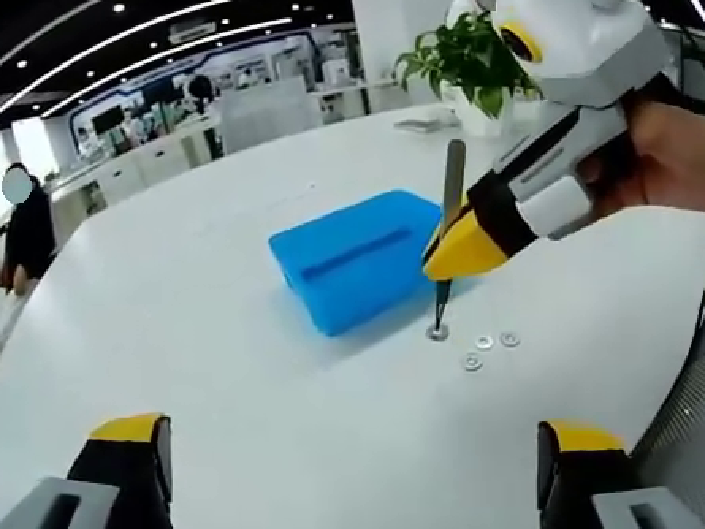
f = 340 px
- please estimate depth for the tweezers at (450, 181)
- 167 millimetres.
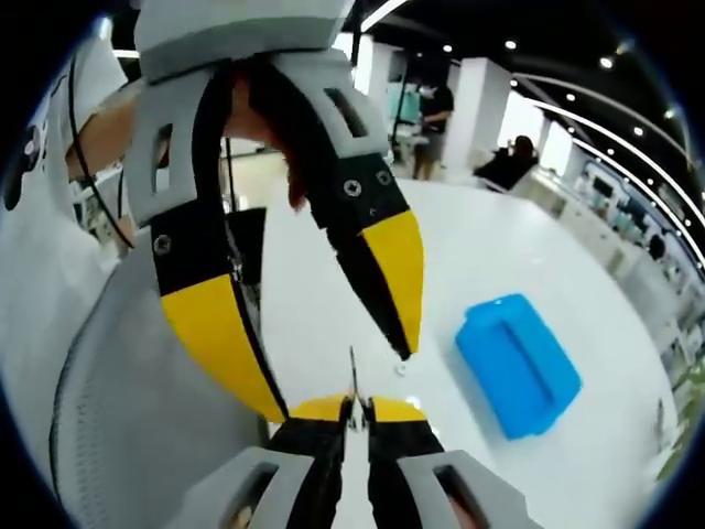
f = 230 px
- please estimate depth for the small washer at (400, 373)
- 240 millimetres.
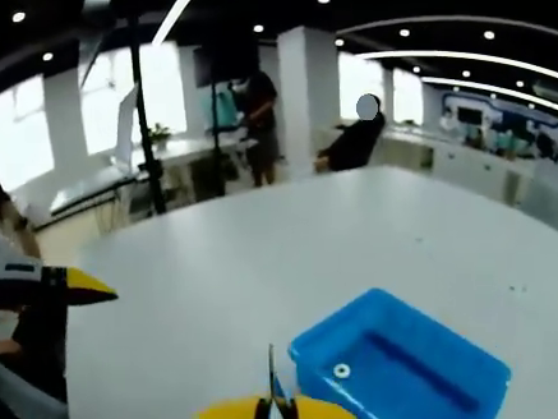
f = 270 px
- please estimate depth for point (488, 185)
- 1922 millimetres.
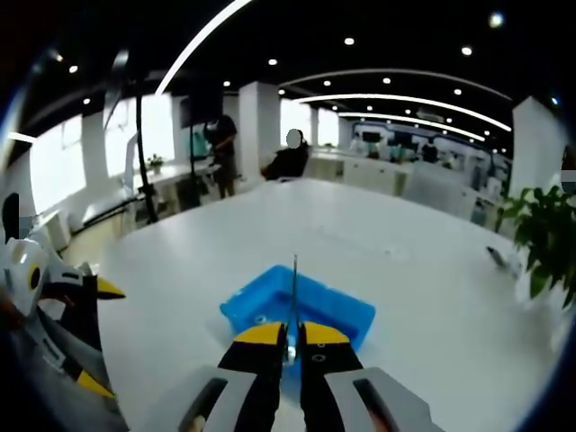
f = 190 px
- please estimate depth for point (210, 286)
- 324 millimetres.
